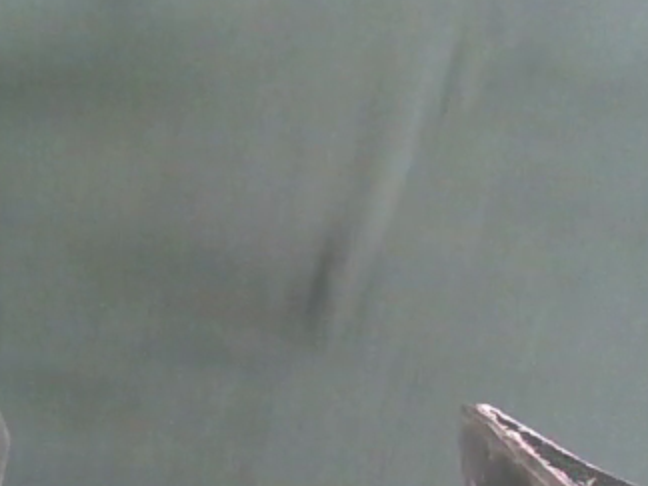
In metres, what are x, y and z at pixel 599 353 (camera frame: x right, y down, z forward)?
(0.092, 0.037, 0.266)

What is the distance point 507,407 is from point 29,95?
17.5 centimetres

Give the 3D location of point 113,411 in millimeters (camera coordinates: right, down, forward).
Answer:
(-60, 48, 217)

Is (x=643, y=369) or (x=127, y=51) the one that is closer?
(x=127, y=51)

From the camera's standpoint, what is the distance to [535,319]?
0.257 meters

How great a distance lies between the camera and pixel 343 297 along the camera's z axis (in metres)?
0.235

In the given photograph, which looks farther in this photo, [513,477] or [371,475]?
[371,475]

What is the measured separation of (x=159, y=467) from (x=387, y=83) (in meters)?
0.131

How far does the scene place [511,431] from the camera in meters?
0.124

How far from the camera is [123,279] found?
0.214 metres

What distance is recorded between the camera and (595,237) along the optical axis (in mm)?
260

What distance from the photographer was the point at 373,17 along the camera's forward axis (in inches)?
8.97

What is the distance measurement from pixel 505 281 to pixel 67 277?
0.135m

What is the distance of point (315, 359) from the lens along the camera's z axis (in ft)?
0.770

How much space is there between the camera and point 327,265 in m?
0.232

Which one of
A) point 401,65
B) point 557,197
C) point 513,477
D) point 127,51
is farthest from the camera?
point 557,197

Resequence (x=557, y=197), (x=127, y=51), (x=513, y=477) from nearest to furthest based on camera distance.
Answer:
(x=513, y=477), (x=127, y=51), (x=557, y=197)

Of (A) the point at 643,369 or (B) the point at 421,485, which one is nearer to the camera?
(B) the point at 421,485

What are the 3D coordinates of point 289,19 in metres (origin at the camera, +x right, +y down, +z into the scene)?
(-0.010, -0.062, 0.220)

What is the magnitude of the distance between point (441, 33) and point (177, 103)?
8.1cm

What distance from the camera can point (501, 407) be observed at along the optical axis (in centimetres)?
25.7

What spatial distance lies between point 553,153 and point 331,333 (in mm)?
90

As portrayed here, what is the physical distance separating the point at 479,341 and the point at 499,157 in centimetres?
5.8
